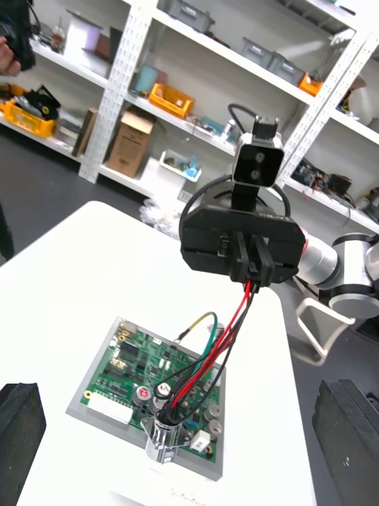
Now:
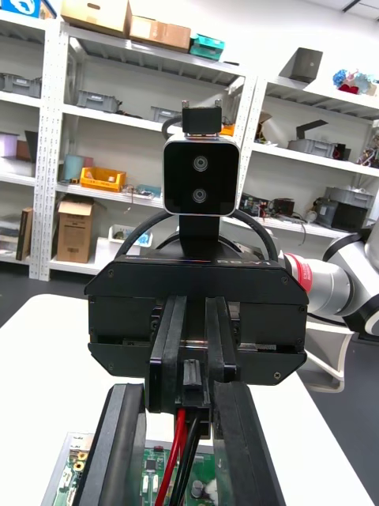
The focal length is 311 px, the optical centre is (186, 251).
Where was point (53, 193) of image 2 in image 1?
[120, 101]
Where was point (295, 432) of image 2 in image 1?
[269, 376]
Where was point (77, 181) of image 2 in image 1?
[147, 95]
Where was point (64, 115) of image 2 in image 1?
[153, 20]
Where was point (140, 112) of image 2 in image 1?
[229, 40]
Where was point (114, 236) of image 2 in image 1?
[164, 161]
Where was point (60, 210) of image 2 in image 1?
[123, 120]
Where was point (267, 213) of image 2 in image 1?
[319, 186]
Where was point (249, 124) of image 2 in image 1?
[339, 88]
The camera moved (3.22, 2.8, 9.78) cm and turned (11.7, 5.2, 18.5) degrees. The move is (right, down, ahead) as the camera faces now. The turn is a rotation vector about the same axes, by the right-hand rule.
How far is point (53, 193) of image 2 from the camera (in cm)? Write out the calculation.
Same point in image 1: (120, 101)
Lens distortion: small
Corrected for the turn = (120, 101) rotated by (-11.7, -5.2, -18.5) degrees = (62, 200)
Parallax in x = 62 - 53 = 9 px, too small to triangulate
Estimated depth: about 221.9 cm
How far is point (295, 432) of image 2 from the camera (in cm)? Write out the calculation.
Same point in image 1: (269, 376)
Lens distortion: small
Corrected for the turn = (269, 376) rotated by (-11.7, -5.2, -18.5) degrees = (295, 419)
Parallax in y = 419 - 432 = -13 px
Pixels from centre = 419 - 251 = 168 px
Depth = (focal length * move down - pixels from centre * move ahead) / parallax = (311 * 2.8 - 168 * 9.78) / (-13) = (870.8 - 1643.04) / (-13) = -772.24 / (-13) = 59.4 cm
